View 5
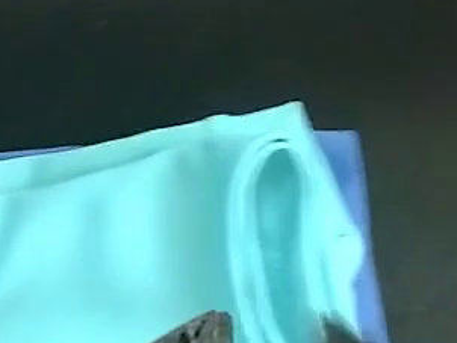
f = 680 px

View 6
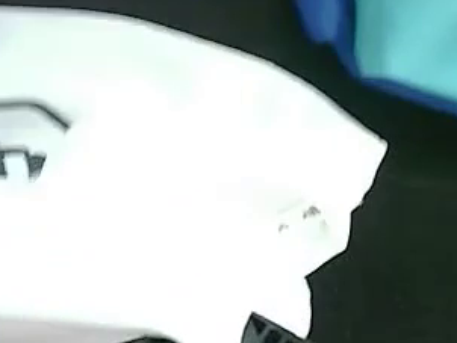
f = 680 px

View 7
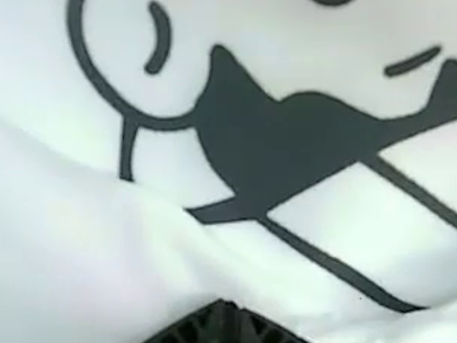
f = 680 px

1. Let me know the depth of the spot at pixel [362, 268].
12.0 cm
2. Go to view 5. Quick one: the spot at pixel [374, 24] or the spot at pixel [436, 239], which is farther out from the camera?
the spot at pixel [374, 24]
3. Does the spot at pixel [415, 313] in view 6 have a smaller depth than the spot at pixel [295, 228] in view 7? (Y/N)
N
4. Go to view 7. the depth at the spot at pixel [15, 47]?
11.2 cm
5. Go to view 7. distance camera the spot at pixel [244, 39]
10.8 cm
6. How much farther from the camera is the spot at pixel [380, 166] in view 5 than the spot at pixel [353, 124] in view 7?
13.7 cm
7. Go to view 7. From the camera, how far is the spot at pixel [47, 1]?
10.9 cm
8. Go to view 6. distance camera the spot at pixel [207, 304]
13.0 cm
